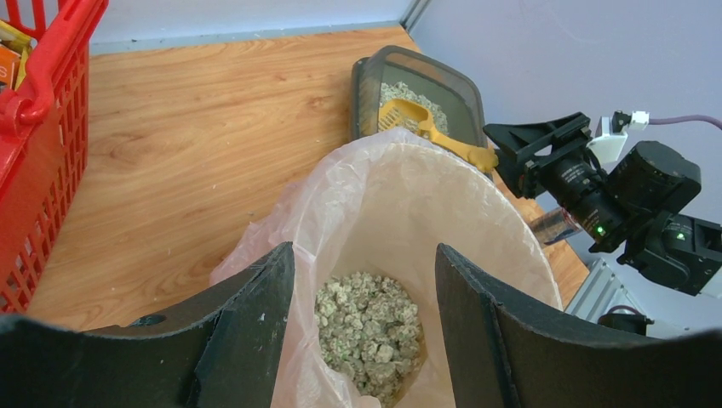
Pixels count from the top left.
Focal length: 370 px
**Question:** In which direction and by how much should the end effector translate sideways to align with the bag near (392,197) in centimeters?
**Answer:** 2.5 cm right.

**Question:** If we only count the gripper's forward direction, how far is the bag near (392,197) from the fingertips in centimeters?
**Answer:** 15.9 cm.

